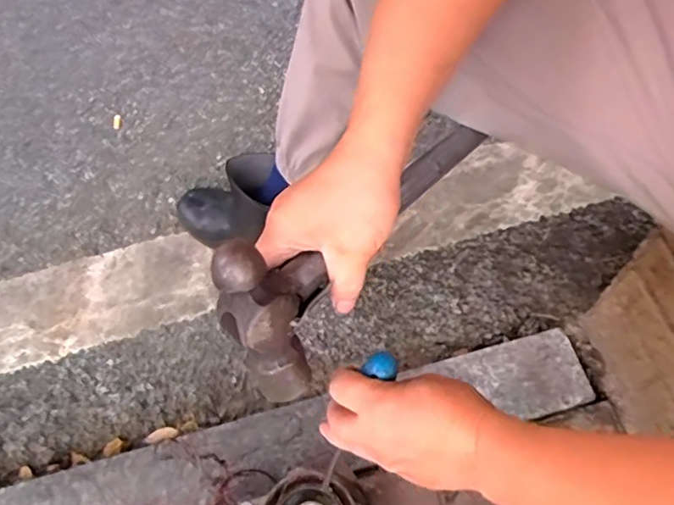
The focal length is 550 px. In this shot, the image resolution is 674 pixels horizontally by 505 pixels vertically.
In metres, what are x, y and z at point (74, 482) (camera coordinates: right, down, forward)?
(-0.334, 0.292, 0.695)

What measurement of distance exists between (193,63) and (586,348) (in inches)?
33.74

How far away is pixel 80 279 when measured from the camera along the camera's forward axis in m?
0.84

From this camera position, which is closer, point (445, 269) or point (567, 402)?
point (567, 402)

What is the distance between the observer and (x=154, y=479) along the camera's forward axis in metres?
0.69

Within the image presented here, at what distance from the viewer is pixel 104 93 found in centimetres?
103.5

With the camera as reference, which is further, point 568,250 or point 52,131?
point 52,131

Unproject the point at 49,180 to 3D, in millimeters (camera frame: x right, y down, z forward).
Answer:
(-494, -125, 941)

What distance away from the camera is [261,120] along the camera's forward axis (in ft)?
3.20

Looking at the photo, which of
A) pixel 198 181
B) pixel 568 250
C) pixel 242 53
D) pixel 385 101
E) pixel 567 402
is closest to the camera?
pixel 385 101

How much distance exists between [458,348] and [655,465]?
49.8cm

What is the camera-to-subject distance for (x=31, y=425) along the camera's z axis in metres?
0.74

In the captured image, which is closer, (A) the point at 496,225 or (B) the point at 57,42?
(A) the point at 496,225

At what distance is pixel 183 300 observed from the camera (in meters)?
0.81

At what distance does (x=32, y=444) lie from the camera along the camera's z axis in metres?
0.73

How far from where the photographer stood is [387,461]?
0.39 m

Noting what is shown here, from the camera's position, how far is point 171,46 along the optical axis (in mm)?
1095

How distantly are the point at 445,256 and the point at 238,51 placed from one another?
0.59m

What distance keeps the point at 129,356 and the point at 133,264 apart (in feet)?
0.49

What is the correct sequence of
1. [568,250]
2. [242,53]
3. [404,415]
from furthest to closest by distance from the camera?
[242,53] → [568,250] → [404,415]

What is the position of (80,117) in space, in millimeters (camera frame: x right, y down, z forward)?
(-469, -248, 1002)

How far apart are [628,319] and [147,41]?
100.5cm

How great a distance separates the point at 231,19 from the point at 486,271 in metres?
0.74
